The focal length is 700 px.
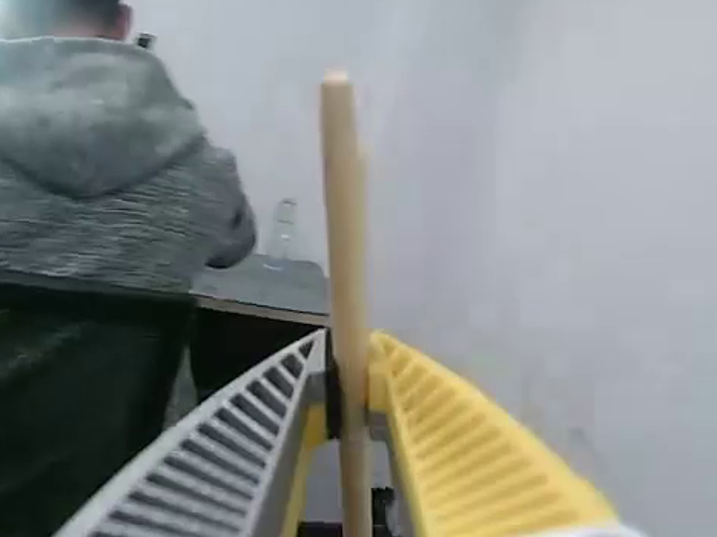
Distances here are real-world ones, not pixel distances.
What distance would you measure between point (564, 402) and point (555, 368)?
0.052 meters

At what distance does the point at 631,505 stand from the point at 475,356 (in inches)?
16.17

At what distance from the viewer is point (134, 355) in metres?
0.672

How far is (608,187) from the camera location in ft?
3.247

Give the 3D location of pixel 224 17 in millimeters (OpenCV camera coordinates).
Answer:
(-311, -585, 1605)

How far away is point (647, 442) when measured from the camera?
880mm

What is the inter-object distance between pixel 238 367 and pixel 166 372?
0.840 meters

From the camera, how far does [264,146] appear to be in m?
1.665

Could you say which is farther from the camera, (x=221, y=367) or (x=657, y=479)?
(x=221, y=367)

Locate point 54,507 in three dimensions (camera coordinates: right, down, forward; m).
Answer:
(-0.291, 0.228, 0.700)

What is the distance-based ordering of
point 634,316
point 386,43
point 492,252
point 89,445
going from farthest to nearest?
point 386,43 → point 492,252 → point 634,316 → point 89,445

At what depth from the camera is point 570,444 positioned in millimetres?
1011

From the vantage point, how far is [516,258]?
1168mm

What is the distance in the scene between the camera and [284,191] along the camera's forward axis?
5.547 ft

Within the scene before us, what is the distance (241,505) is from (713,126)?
0.898 metres

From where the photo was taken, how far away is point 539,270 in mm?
1111

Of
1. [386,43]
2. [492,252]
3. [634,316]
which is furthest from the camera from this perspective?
[386,43]

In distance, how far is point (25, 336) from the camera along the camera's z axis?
64.6 cm

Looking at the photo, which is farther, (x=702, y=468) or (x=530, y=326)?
(x=530, y=326)

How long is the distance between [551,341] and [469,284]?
26.4 centimetres

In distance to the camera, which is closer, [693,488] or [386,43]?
[693,488]

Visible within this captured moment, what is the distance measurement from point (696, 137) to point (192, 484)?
0.908m

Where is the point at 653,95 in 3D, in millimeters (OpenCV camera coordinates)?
(402, -235, 929)
